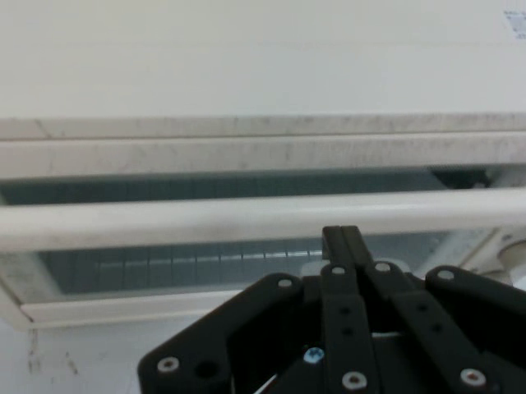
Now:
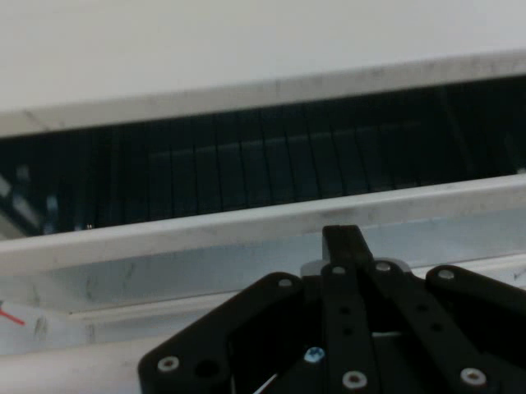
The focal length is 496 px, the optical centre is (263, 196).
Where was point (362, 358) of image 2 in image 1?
on the gripper
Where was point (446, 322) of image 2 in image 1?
on the gripper
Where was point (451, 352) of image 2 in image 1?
on the gripper
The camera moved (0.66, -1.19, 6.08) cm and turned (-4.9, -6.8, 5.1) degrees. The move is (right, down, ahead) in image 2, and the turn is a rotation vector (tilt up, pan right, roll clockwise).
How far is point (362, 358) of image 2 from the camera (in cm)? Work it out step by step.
In image 1: it moves with the camera, so can't triangulate
Depth by eye: about 10.1 cm
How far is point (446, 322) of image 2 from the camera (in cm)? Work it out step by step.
In image 1: it moves with the camera, so can't triangulate
Depth by eye: about 11.2 cm
